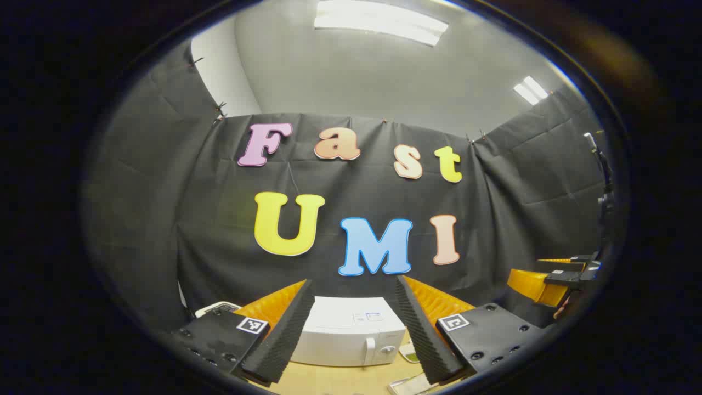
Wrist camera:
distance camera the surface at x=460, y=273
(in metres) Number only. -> 0.776
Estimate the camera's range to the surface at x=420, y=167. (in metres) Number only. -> 0.983
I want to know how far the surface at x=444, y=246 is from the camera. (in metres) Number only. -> 0.828
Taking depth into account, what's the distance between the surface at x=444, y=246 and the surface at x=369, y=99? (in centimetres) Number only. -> 219.3
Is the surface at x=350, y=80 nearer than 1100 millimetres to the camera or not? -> No.
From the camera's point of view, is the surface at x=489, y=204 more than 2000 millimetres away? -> No.
